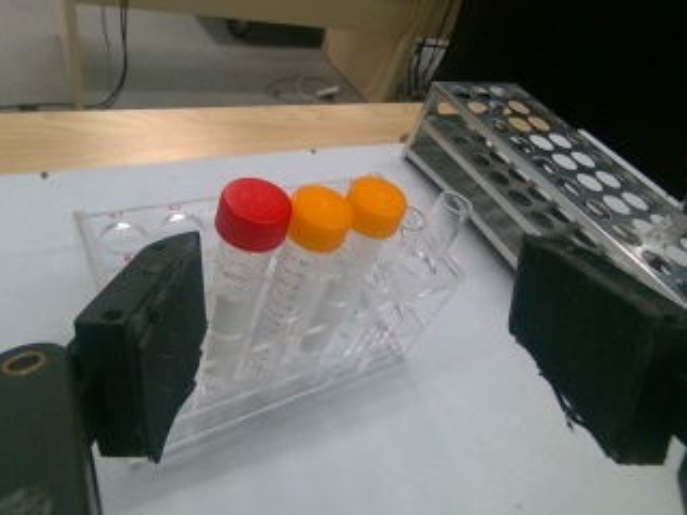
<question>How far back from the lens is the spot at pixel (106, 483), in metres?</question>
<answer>0.180 metres</answer>
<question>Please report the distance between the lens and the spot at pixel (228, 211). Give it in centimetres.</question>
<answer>12.6 centimetres</answer>
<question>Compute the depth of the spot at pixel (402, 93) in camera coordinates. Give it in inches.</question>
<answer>77.4 inches</answer>
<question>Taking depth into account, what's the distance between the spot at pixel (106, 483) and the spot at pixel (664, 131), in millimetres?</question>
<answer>1216 millimetres</answer>
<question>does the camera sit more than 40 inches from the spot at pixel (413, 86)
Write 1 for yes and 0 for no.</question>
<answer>1</answer>
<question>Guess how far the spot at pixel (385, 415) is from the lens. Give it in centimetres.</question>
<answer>24.3 centimetres</answer>
